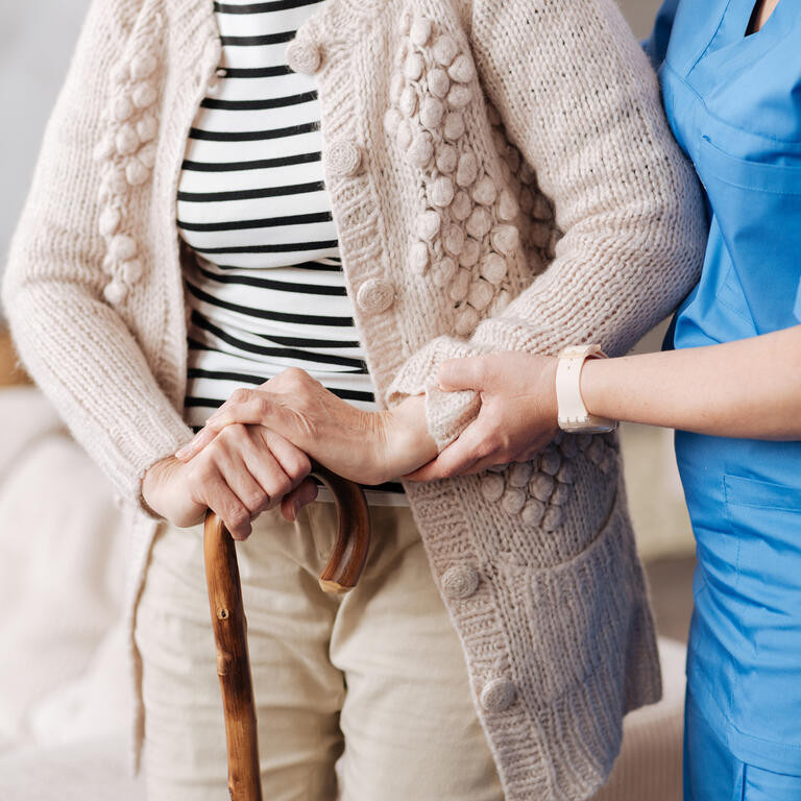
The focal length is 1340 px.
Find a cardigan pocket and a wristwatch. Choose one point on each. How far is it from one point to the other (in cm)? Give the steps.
Cardigan pocket: at (577, 616), depth: about 98.5 cm
Wristwatch: at (573, 391), depth: about 90.0 cm
Offset across the image: about 16.6 cm
Depth offset = 98.5 - 90.0 = 8.5 cm
Total distance = sqrt(offset across the image^2 + depth offset^2) = sqrt(16.6^2 + 8.5^2) = 18.6 cm
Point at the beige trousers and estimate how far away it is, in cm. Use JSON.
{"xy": [311, 671], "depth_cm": 102.9}
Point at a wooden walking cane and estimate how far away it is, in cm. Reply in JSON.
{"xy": [238, 625], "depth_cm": 91.8}
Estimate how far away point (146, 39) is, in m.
1.00
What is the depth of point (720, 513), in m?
0.94
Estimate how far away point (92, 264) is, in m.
1.05
